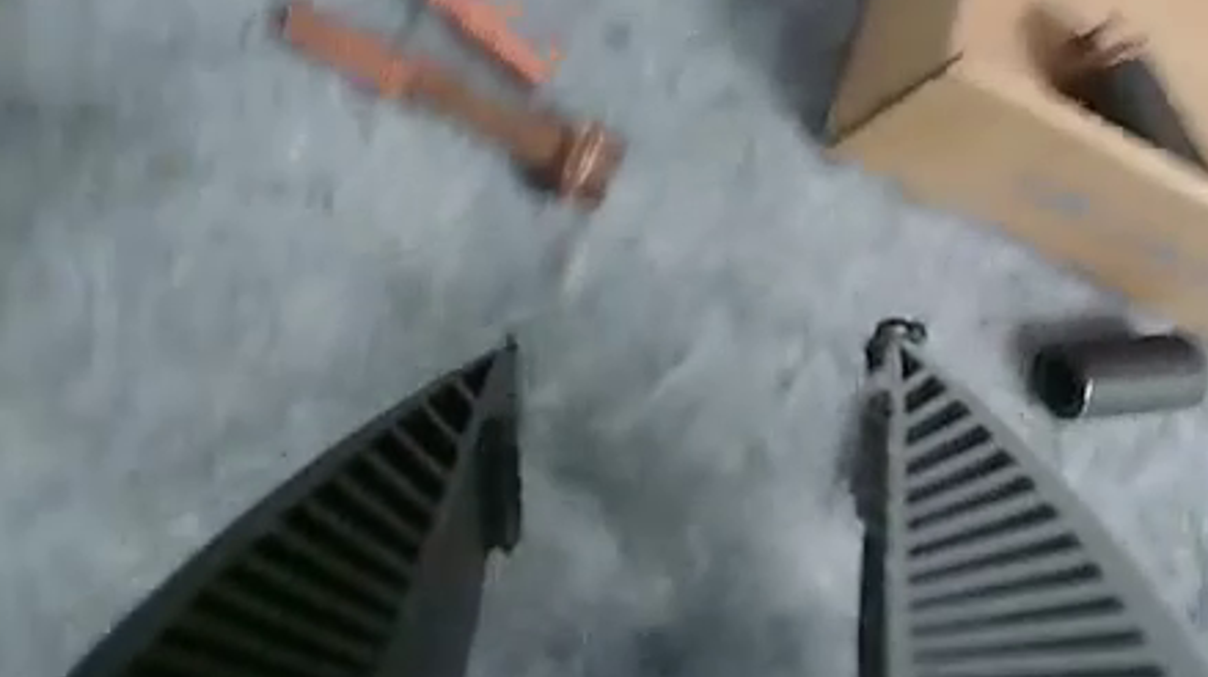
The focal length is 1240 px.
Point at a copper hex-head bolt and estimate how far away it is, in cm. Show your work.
Position in the image: (573, 158)
Opposite edges: (282, 32), (611, 173)
Size in the image = sqrt((611 - 282)^2 + (173 - 32)^2) = 358 px
True size: about 7.3 cm
Depth = focal length * true size / size in the image = 1240 * 7.3 / 358 = 25.3 cm
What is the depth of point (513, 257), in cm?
25.7
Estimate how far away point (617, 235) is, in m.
0.265
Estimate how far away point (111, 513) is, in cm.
22.1
